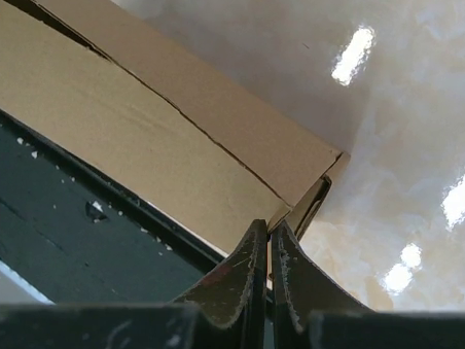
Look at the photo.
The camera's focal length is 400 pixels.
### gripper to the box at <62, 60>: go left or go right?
left

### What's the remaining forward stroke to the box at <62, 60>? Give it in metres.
0.072 m

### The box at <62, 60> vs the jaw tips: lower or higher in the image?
higher

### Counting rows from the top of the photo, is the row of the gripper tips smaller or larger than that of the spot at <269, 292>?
smaller

